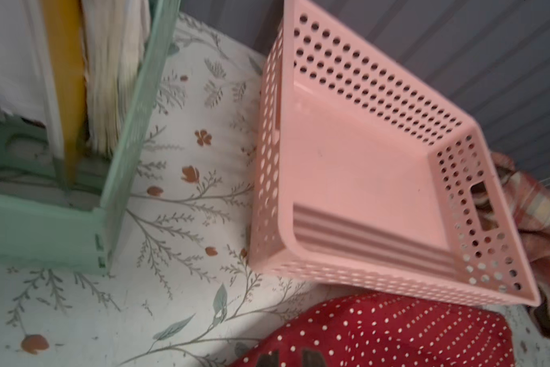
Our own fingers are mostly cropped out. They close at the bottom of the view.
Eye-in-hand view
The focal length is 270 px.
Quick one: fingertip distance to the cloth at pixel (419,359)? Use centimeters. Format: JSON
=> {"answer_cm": 23.5}
